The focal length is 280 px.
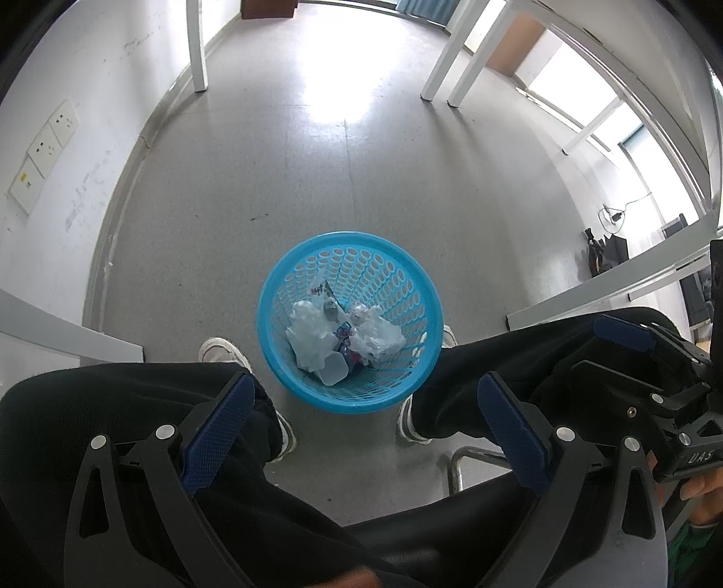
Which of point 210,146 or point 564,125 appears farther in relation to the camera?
point 564,125

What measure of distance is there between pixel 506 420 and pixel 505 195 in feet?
3.571

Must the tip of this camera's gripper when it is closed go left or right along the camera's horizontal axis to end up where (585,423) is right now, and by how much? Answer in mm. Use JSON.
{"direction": "right", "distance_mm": 190}

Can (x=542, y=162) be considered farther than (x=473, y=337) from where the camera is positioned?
Yes

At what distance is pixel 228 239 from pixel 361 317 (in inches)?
15.12

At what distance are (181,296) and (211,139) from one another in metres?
0.544

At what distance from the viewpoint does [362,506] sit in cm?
49.7

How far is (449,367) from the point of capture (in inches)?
17.71

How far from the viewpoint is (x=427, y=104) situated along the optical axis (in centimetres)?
101.9

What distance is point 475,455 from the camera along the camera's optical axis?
50.1cm

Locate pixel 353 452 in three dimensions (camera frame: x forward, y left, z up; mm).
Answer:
(537, 26, -331)

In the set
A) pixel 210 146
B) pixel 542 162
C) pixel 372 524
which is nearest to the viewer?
pixel 372 524

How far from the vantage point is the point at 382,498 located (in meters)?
0.514

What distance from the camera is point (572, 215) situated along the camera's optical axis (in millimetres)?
1073

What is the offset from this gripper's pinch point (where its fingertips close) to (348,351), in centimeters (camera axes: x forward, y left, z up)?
(41.1, 3.2, -6.7)

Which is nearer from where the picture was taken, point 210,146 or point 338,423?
point 338,423

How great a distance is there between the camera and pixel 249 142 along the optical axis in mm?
722

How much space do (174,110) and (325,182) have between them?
75.4 centimetres

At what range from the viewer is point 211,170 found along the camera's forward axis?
65.9 centimetres

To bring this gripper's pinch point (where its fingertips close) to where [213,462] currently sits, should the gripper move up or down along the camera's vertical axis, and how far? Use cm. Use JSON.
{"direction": "down", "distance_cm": 2.2}

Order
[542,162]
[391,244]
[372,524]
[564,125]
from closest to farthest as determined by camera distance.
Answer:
[372,524], [391,244], [542,162], [564,125]

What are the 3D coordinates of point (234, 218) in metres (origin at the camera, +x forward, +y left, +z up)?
(0.636, 0.336, 0.210)

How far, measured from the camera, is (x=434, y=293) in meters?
0.420

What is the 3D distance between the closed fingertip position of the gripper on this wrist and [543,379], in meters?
0.219

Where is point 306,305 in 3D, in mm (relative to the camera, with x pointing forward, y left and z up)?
(495, 107, -10)

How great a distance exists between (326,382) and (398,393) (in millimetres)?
200

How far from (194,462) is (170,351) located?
0.587 meters
